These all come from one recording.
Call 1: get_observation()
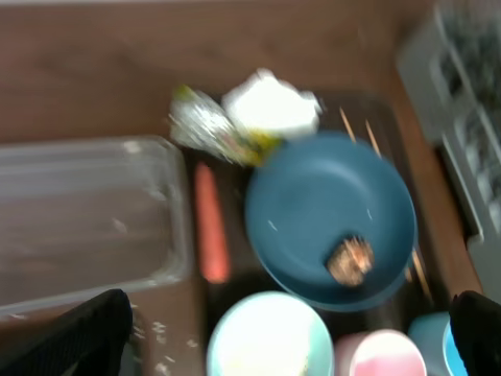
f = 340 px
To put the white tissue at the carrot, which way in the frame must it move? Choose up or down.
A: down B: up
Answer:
A
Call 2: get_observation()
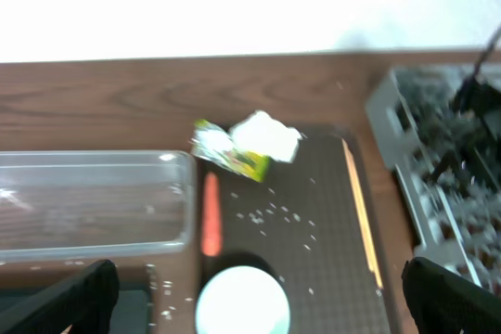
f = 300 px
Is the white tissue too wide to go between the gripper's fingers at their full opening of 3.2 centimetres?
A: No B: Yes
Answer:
B
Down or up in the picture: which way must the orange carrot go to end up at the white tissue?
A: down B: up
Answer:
B
